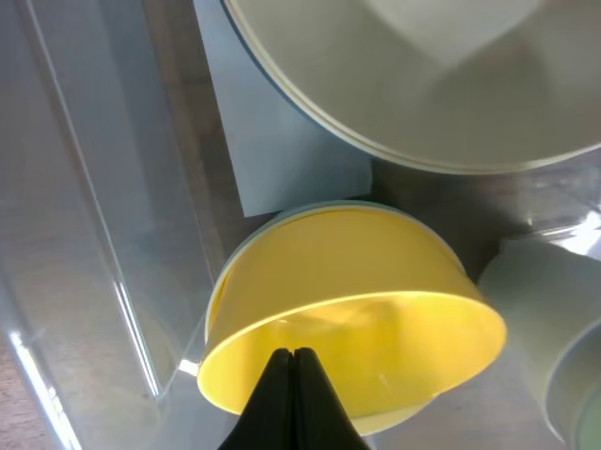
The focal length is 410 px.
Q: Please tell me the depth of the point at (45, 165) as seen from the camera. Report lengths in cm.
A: 21.0cm.
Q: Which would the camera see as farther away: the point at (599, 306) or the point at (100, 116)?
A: The point at (100, 116).
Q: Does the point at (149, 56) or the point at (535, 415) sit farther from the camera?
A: The point at (535, 415).
